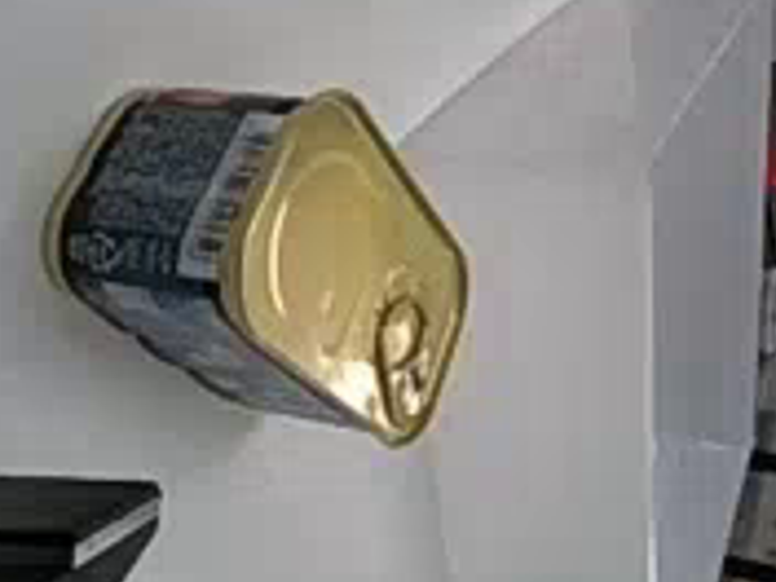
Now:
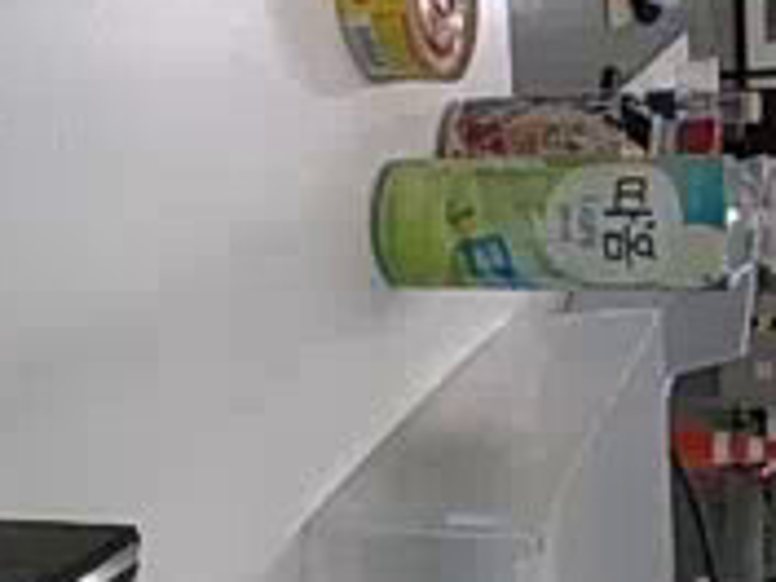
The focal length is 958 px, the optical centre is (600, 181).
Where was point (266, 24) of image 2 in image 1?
out of view
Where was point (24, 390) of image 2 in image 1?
out of view
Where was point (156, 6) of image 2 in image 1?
out of view
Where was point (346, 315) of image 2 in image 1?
out of view
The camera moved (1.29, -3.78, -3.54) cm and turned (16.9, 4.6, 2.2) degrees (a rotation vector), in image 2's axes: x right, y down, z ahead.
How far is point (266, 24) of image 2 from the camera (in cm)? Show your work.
In image 1: out of view, so can't triangulate
Depth by eye: about 32.3 cm
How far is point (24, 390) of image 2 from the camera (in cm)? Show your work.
In image 1: out of view, so can't triangulate
Depth by eye: about 22.2 cm
